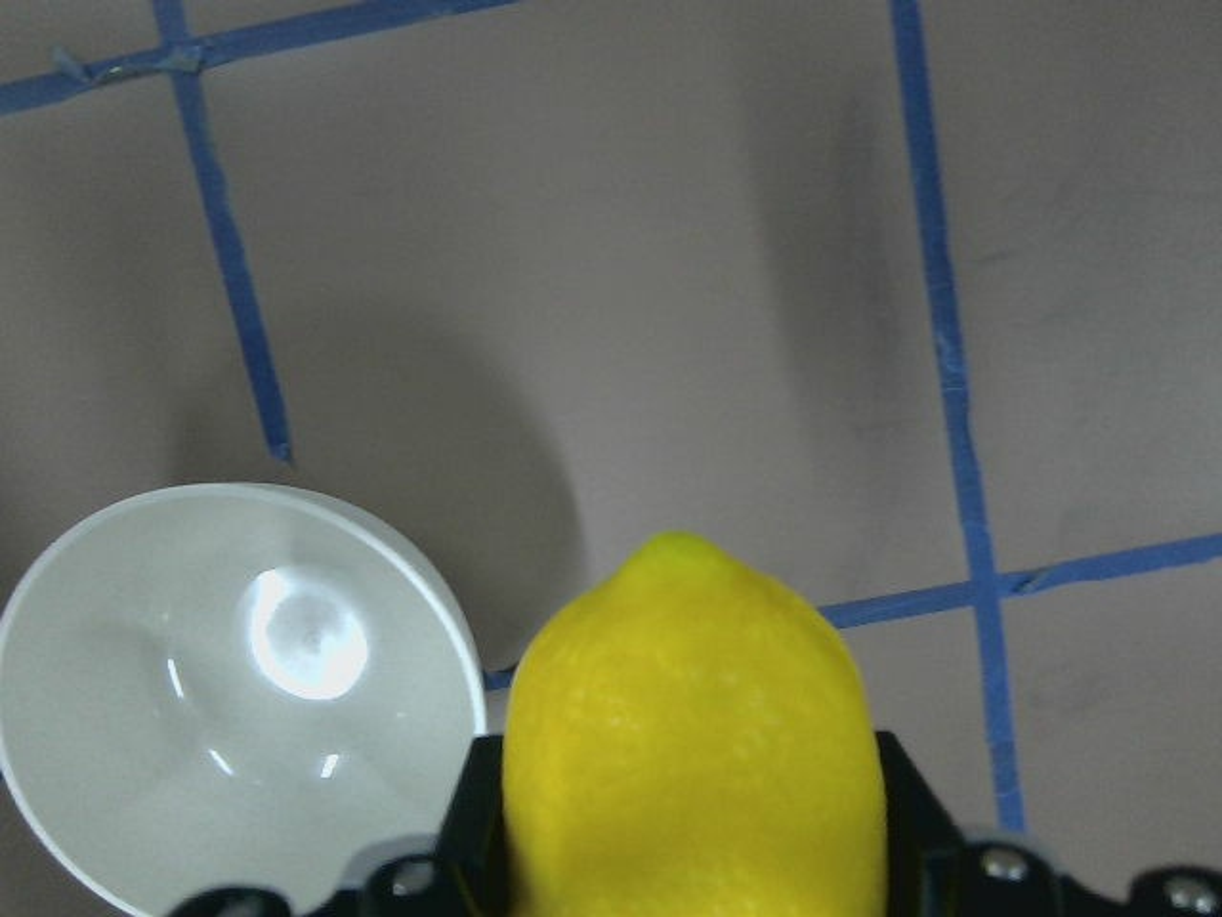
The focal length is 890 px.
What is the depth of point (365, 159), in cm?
30.4
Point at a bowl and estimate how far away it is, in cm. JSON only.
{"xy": [243, 688], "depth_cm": 33.8}
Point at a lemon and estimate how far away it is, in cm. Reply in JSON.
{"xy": [694, 774], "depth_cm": 12.3}
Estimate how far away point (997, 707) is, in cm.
33.9
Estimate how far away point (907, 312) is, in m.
0.31
